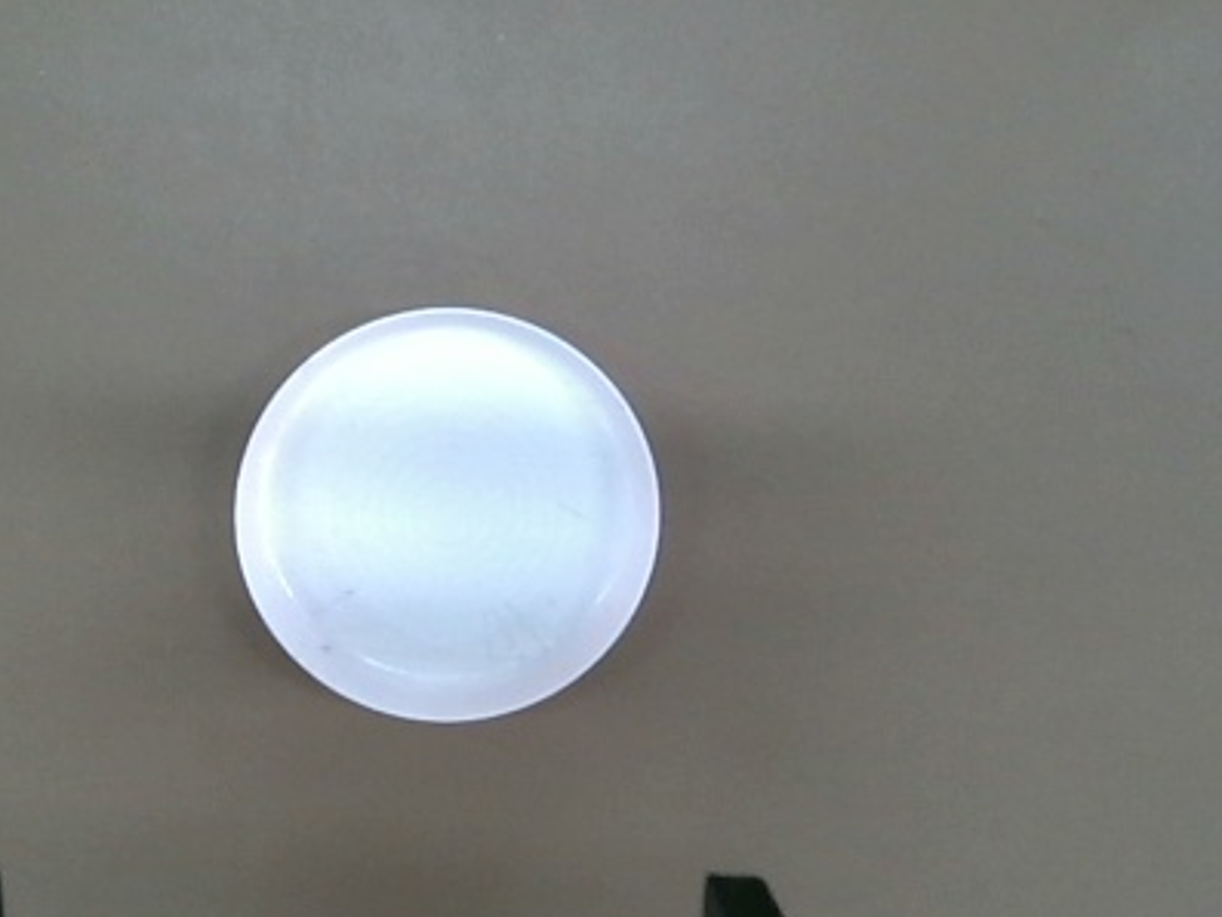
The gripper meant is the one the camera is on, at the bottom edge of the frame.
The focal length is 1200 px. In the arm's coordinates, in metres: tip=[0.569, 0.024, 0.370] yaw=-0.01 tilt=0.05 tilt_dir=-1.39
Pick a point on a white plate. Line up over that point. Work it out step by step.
White plate: at (444, 512)
Spot straight below the gripper: (400, 468)
Offset right in the image ≈ 0.019 m
Offset up in the image ≈ -0.021 m
Image right, in the arm's axes = (cos(yaw), sin(yaw)) = (cos(-0.01), sin(-0.01)) = (1.000, -0.010)
Image up, in the arm's axes = (-sin(yaw), cos(yaw)) = (0.010, 1.000)
Move = offset right × image right + offset up × image up = 0.019 × (1.000, -0.010) + (-0.021) × (0.010, 1.000) = (0.019, -0.021) m
Target = tip + move = (0.569, 0.024) + (0.019, -0.021) = (0.588, 0.003) m
Distance to move = √(0.019² + (-0.021)²) = 0.028 m
Already lined up (within 0.02 m)? 0.028 ≥ 0.02, so no
